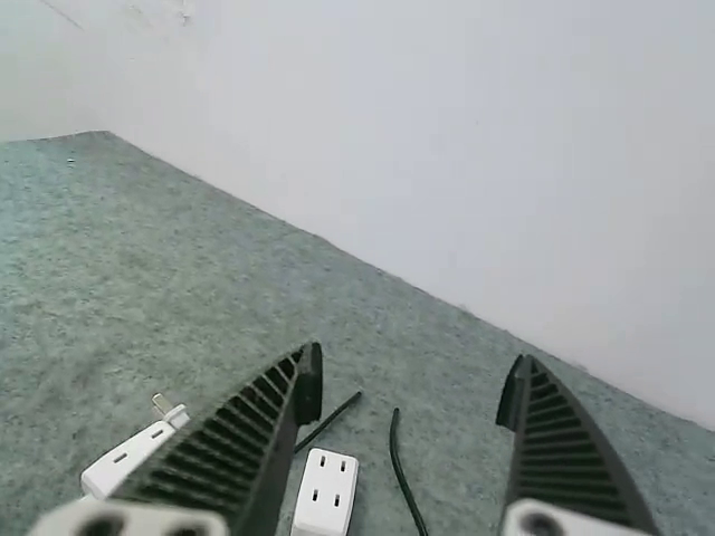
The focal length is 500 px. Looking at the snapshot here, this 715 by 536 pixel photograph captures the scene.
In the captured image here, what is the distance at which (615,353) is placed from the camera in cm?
46.8

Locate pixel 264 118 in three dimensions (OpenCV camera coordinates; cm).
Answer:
(-12.0, -17.4, 58.3)

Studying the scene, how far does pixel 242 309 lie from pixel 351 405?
0.14 meters

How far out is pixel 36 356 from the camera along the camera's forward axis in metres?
0.33

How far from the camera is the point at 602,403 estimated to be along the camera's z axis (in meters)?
0.44

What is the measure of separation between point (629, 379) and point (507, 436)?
16.8 cm

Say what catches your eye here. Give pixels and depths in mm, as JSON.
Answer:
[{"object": "white outlet socket", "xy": [324, 493], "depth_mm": 270}]

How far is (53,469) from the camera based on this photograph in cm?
26.7

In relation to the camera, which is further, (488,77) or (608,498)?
(488,77)

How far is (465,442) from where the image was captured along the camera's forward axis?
1.175ft

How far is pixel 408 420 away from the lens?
36.3 cm

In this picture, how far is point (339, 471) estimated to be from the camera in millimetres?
283

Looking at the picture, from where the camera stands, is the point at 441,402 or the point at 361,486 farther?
the point at 441,402

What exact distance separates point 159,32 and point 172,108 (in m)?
0.09

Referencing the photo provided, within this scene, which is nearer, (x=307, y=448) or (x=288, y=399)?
(x=288, y=399)

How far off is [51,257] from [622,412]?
50.9 cm

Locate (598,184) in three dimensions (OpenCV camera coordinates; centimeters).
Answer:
(19.7, -7.2, 43.2)

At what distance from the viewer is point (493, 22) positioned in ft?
1.42
